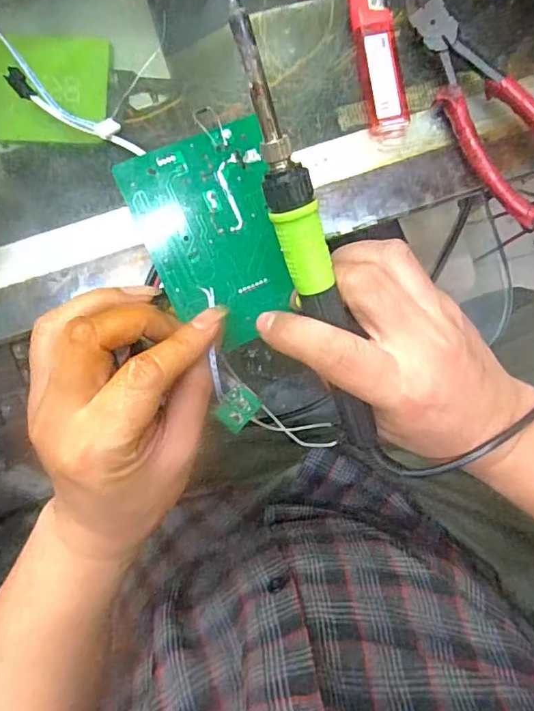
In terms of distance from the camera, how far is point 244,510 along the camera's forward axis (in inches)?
18.93

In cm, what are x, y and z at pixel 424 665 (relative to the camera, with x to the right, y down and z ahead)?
(8.9, 17.4, 30.0)

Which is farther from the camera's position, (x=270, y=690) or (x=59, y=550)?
(x=59, y=550)

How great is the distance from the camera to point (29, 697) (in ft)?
0.987

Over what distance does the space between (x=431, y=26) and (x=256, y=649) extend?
36.4 centimetres

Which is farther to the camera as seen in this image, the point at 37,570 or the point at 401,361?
the point at 37,570

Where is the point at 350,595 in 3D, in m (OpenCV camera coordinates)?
(0.053, 0.150, 0.334)

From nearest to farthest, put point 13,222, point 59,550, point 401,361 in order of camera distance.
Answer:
point 401,361 → point 59,550 → point 13,222

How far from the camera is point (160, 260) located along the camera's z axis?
27.9 cm

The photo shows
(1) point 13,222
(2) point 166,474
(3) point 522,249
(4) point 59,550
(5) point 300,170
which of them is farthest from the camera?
(3) point 522,249

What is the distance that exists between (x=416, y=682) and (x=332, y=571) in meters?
0.079

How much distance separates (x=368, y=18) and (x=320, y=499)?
1.253ft

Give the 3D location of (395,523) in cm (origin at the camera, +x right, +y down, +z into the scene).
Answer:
(11.7, 15.4, 48.4)

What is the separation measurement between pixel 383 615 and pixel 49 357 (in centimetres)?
24.4

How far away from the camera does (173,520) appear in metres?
0.490

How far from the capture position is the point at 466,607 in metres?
0.334

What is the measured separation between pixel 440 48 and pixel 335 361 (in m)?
0.195

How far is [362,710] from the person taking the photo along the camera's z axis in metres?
0.274

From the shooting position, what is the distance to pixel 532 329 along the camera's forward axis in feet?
1.909

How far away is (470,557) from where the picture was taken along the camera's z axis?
465 millimetres

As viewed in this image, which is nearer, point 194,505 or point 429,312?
point 429,312

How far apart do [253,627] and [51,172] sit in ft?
1.044

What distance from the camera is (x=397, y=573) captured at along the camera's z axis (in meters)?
0.348
